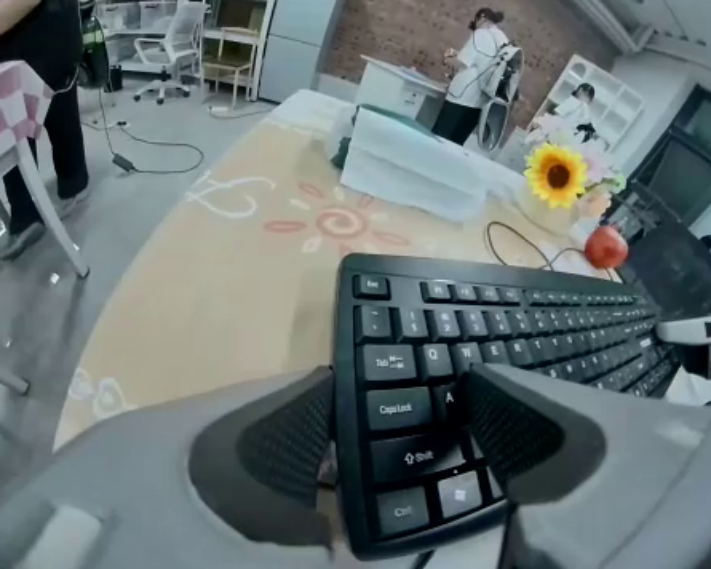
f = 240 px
Is it the point at (277, 162) or the point at (283, 227) that's farther from the camera?
Answer:
The point at (277, 162).
Looking at this photo, what's the depth of the point at (582, 259)?
Answer:
Around 30.8 cm.
Could you check if the point at (510, 72) is closer to the camera than 70 cm?
Answer:
Nope.
What depth does the camera see the point at (491, 114) at?
Answer:
Around 141.2 cm.
Can you tell how far the point at (531, 82) is from the camera?
Answer:
Around 183.9 cm.
Estimate the distance between the camera and the point at (352, 160).
Answer:
Around 22.1 cm.
Say how far the point at (352, 160) is from the point at (491, 114).
Answer:
Around 199.9 cm.
Let me check the distance from the point at (283, 227) to the point at (510, 72).
Answer:
Around 213.0 cm.
